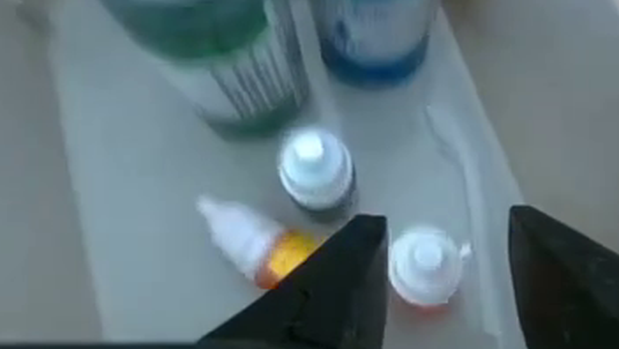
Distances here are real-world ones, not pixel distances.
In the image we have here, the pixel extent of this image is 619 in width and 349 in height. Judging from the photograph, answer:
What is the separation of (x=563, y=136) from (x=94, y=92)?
143 millimetres

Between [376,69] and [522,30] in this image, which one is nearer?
[522,30]

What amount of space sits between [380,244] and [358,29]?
0.225 ft

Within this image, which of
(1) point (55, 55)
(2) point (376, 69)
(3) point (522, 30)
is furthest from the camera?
(1) point (55, 55)

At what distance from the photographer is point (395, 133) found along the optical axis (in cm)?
17.9

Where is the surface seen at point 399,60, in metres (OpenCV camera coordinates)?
(0.026, -0.033, 0.161)

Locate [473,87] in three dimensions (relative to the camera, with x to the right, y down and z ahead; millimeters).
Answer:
(53, -28, 178)

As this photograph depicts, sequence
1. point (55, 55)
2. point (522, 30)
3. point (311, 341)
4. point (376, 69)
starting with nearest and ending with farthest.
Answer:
1. point (311, 341)
2. point (522, 30)
3. point (376, 69)
4. point (55, 55)

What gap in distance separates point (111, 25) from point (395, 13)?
10.6cm

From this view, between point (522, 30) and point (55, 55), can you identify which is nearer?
point (522, 30)

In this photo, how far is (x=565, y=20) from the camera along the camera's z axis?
0.113 m

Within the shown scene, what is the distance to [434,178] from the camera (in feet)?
0.572

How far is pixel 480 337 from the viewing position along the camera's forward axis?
16.3 centimetres

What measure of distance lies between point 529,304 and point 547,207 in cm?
7.2

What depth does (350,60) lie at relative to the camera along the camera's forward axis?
0.162m

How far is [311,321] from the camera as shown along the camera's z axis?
0.066m

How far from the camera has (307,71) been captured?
18.6 cm

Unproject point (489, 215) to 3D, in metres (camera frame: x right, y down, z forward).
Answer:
(0.055, 0.013, 0.170)

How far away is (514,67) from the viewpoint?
0.477ft

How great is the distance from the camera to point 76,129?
188 mm

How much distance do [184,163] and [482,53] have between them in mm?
97

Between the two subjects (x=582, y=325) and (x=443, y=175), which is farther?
(x=443, y=175)

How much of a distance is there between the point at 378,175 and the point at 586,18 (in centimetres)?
8.5
